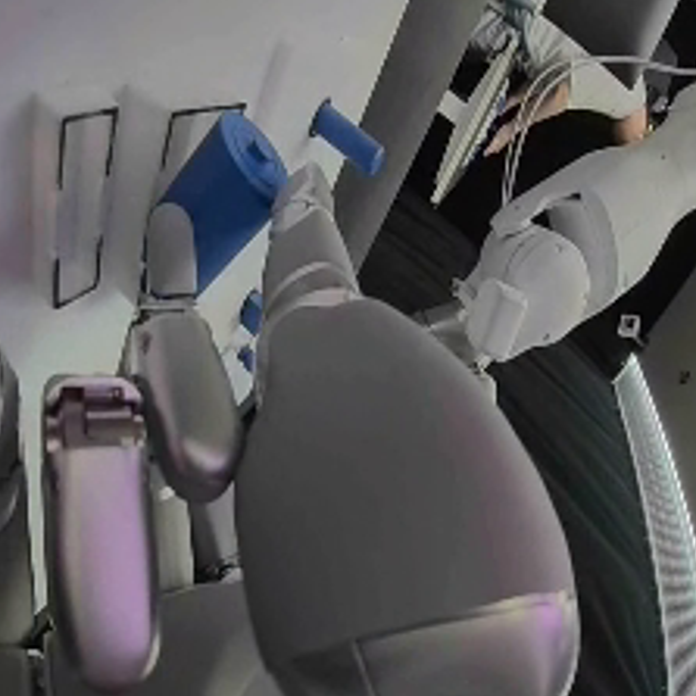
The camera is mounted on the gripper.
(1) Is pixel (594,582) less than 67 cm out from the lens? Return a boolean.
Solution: False
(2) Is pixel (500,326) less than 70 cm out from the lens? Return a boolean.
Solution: True
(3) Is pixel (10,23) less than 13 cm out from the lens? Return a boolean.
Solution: True
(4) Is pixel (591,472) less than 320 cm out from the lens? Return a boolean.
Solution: True
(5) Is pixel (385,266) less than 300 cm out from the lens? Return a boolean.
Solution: True
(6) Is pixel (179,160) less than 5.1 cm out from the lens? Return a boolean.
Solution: False
